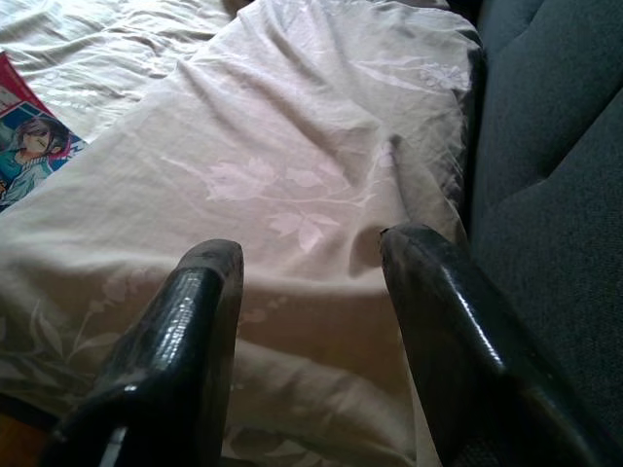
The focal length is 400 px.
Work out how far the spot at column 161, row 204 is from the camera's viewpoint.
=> about 30.3cm
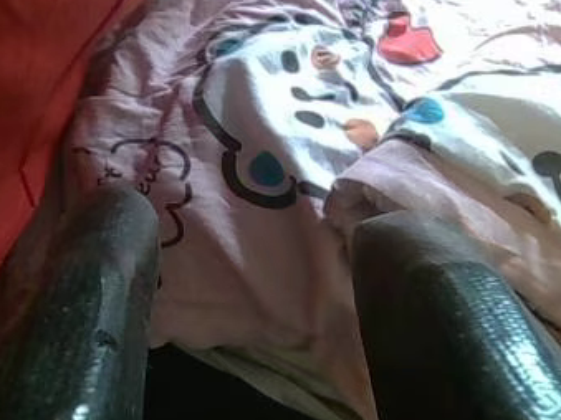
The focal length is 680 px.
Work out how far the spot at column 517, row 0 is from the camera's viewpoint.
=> about 64.3cm
